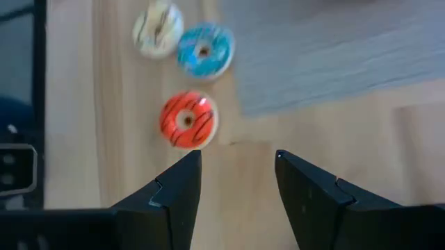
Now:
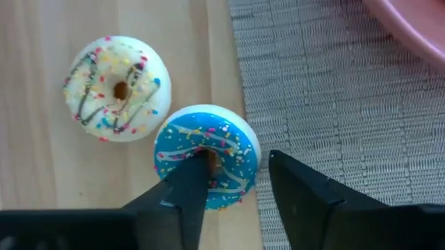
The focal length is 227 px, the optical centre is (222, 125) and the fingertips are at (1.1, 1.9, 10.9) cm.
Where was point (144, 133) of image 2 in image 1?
[168, 50]
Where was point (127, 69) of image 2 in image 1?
[161, 15]
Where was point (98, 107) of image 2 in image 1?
[147, 36]
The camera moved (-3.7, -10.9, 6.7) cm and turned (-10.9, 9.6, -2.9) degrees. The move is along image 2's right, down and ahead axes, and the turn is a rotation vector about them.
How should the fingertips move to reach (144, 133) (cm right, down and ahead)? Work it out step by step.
Match in image 1: (168, 50)
Lens distortion: small
Without the rotation = (168, 50) rotated by (10.9, -9.6, 2.9) degrees = (124, -12)
Parallax in y = -12 - 133 = -145 px
Pixels from centre = -12 - 125 = -137 px
Depth = (focal length * move down - pixels from centre * move ahead) / parallax = (227 * (-10.9) - (-137) * 6.7) / (-145) = (-2474.3 - (-917.9)) / (-145) = -1556.4 / (-145) = 10.7 cm
Right of the camera = (x - centre x) * depth / focal length = (144 - 222) * 10.7 / 227 = -3.7 cm
Down from the camera = (y - centre y) * depth / focal length = (133 - 125) * 10.7 / 227 = 0.4 cm
From the fingertips = (right, down, depth) - fingertips = (-3.7, 0.4, 10.7) - (1.1, 1.9, 10.9) = (-4.8, -1.5, -0.2) cm
Is that point where the fingertips would close? maybe
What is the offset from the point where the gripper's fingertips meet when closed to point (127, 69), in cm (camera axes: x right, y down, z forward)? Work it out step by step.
Match in image 1: (161, 15)
Lens distortion: small
Without the rotation = (161, 15) rotated by (10.9, -9.6, 2.9) degrees = (115, -59)
Parallax in y = -59 - 69 = -128 px
Pixels from centre = -59 - 125 = -184 px
Depth = (focal length * move down - pixels from centre * move ahead) / parallax = (227 * (-10.9) - (-184) * 6.7) / (-128) = (-2474.3 - (-1232.8)) / (-128) = -1241.5 / (-128) = 9.7 cm
Right of the camera = (x - centre x) * depth / focal length = (127 - 222) * 9.7 / 227 = -4.1 cm
Down from the camera = (y - centre y) * depth / focal length = (69 - 125) * 9.7 / 227 = -2.4 cm
From the fingertips = (right, down, depth) - fingertips = (-4.1, -2.4, 9.7) - (1.1, 1.9, 10.9) = (-5.2, -4.3, -1.2) cm
Is that point where the fingertips would close? no
